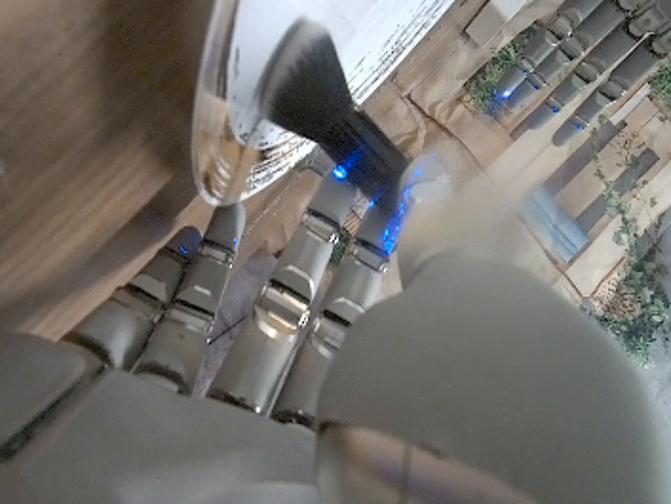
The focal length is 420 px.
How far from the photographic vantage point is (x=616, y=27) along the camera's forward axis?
38.0 cm

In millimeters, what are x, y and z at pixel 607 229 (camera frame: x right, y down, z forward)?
(461, -30, 844)

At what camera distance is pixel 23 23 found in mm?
55

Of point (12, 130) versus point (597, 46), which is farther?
point (597, 46)

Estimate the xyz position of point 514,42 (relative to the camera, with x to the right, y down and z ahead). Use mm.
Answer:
(311, -346, 881)

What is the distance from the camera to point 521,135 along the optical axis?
83.5 centimetres

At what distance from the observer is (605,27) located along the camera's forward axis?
0.38 m

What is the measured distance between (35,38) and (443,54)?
2.827 ft

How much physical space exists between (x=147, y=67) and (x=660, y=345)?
0.95 metres

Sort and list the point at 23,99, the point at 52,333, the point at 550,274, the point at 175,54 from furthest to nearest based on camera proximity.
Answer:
the point at 550,274, the point at 52,333, the point at 175,54, the point at 23,99

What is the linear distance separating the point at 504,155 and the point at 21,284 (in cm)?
81.7

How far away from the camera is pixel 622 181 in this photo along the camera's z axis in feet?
2.87

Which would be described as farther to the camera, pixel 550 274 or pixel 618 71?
pixel 550 274

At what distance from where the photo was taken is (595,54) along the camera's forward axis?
39.5 cm

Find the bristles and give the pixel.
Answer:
(308,90)

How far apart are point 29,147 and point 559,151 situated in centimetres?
90.6

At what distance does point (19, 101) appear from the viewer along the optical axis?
0.207 ft

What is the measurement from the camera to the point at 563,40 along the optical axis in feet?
1.29
